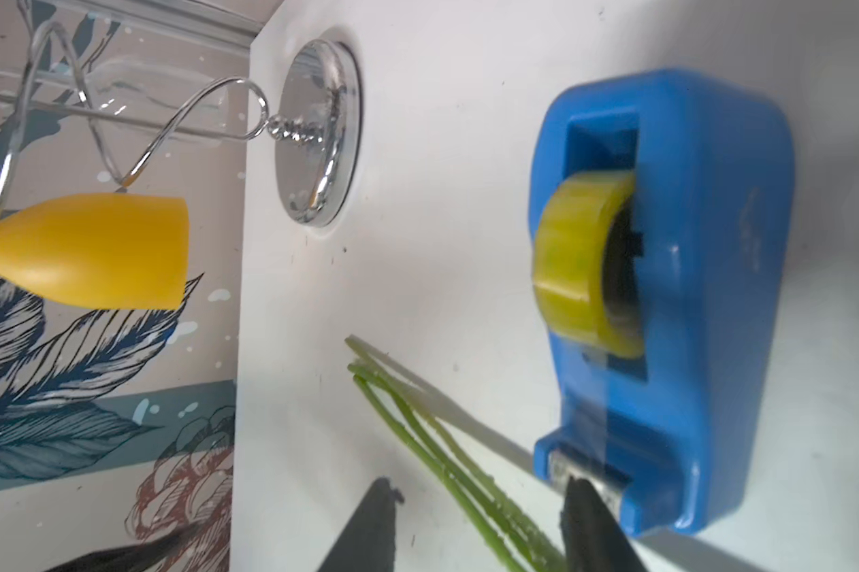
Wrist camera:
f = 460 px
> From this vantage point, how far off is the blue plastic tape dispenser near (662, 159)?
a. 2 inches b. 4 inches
b
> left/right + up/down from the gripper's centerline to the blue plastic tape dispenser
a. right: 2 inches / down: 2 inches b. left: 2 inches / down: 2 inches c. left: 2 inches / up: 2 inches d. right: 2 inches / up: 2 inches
d
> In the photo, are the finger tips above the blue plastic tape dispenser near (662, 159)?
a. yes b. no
b
